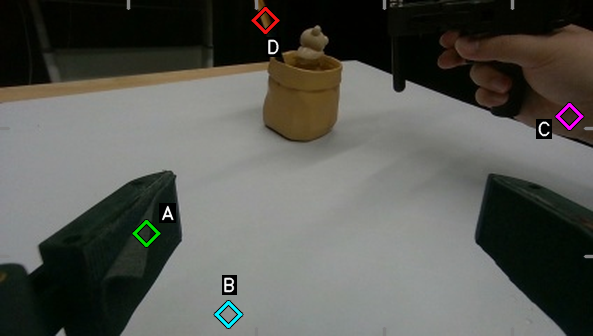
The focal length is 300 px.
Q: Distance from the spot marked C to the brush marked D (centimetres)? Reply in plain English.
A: Close to 27.2 centimeters.
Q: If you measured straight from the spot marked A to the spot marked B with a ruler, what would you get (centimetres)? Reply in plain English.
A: Roughly 11.0 centimeters in a straight line.
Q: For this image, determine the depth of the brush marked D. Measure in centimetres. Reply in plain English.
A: I'd estimate 26.7 centimeters.
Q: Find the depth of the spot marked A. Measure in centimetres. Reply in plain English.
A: Approximately 7.0 centimeters.
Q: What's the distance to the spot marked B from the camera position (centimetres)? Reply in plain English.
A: Around 16.1 centimeters.
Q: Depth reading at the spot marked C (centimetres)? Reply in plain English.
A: Its depth is about 25.3 centimeters.
